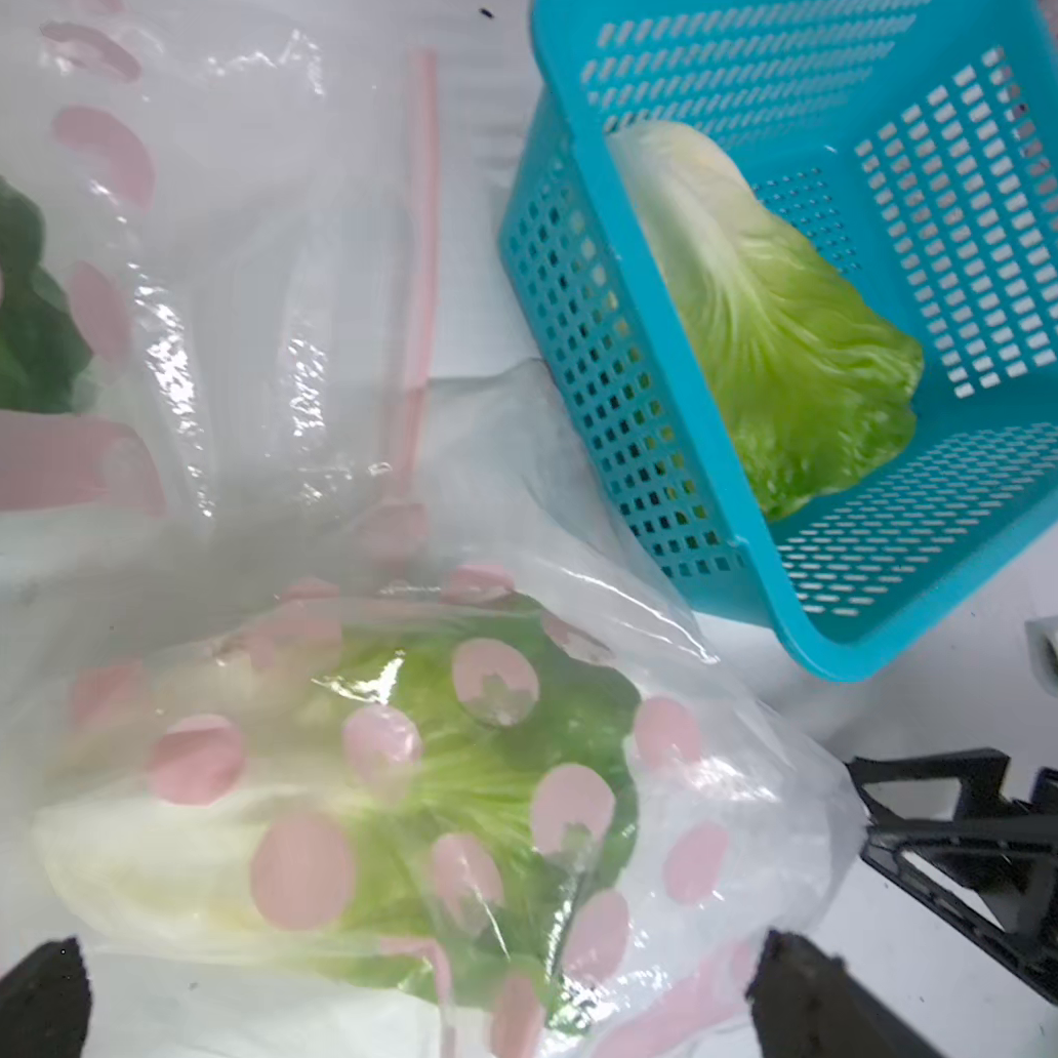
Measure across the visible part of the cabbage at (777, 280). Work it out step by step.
Actual size ~ 14.4 cm
Endpoints: (725, 155), (861, 477)
Size in the image = sqrt((861 - 725)**2 + (477 - 155)**2) = 350 px
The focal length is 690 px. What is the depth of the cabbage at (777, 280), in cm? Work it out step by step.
Depth = focal length * actual size / size in the image = 690 * 14.4 / 350 = 28.4 cm
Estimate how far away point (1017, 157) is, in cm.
39.4
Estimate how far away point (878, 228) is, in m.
0.450
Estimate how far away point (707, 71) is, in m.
0.326
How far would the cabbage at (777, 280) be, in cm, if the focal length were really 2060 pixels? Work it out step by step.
Depth = focal length * actual size / size in the image = 2060 * 14.4 / 350 = 84.8 cm
